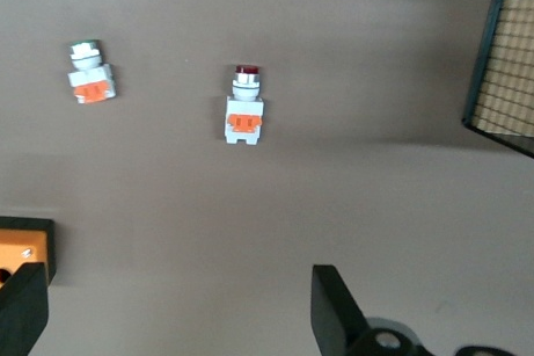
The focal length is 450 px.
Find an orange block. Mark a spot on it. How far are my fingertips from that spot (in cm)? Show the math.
Where the fingertips would meet: pixel (179, 289), depth ≈ 16.4 cm
Orange block: pixel (243, 123), depth ≈ 47.2 cm
Forward = object depth - fingertip depth = 47.2 - 16.4 = 30.8 cm
Right of the fingertips ≈ 4.8 cm
Down from the fingertips ≈ -5.8 cm
Straight-line distance = √(forward² + right² + down²) = √(30.8² + 4.8² + (-5.8)²) = 31.7 cm
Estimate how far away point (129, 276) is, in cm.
54.9
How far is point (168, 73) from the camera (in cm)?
48.6
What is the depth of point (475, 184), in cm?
52.1
